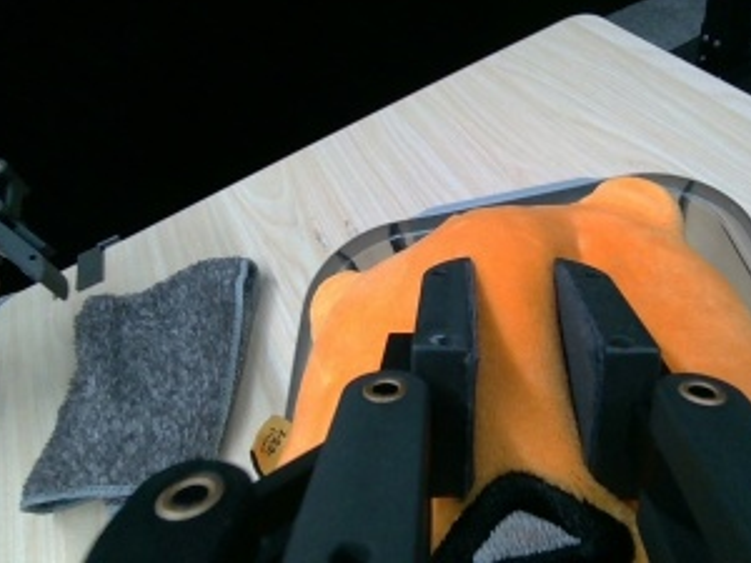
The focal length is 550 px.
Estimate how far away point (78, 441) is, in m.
0.29
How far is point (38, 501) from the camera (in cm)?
28.4
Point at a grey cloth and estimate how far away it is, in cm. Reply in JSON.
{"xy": [161, 336], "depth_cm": 33.6}
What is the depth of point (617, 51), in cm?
49.5
